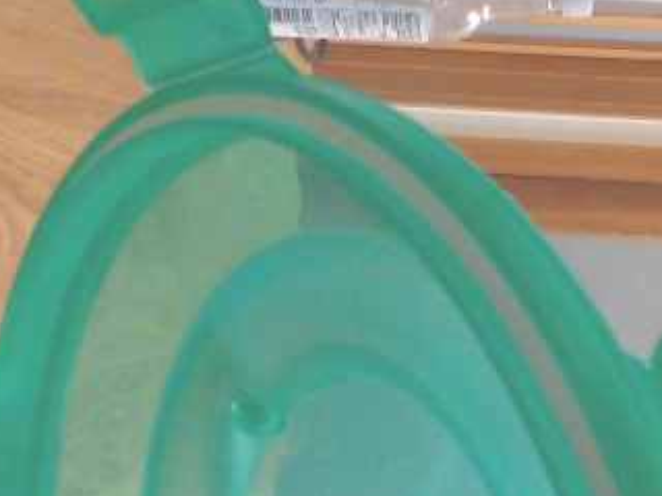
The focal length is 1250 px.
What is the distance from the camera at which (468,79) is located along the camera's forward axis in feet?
6.227

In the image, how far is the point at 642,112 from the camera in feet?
6.099

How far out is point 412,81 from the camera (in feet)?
6.276

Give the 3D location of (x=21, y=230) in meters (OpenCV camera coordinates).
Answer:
(-0.105, -0.006, 0.435)

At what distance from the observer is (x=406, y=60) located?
75.30 inches

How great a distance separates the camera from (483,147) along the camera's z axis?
2038mm

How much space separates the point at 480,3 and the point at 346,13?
0.212 ft

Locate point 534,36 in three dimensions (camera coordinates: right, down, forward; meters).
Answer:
(0.297, -0.309, 1.803)

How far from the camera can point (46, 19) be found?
1.432ft

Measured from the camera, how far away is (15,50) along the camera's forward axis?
41.6 cm

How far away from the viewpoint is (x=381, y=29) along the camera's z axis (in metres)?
0.600

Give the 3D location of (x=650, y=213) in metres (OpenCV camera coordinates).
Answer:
(0.524, -0.055, 2.037)

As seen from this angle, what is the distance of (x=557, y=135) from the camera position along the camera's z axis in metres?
1.996

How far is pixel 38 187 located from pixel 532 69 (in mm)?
1513

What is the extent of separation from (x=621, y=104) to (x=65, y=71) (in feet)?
4.942
